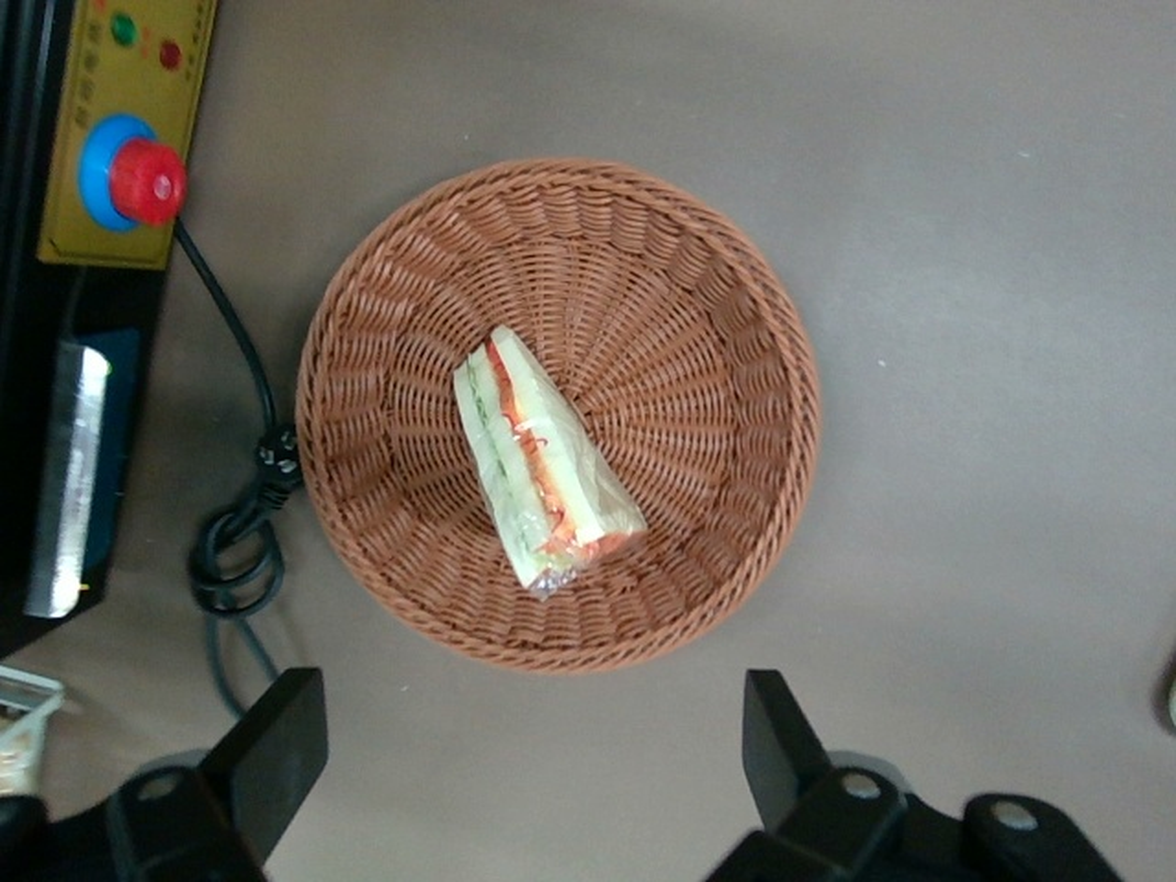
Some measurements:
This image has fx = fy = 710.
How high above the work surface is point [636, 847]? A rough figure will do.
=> Roughly 0 inches
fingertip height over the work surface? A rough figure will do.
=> Roughly 12 inches
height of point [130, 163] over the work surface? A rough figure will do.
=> Roughly 3 inches
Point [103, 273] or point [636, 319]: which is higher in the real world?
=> Point [103, 273]
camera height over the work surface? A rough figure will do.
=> Roughly 18 inches
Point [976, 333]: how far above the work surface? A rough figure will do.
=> Roughly 0 inches
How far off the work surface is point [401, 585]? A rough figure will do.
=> Roughly 2 inches
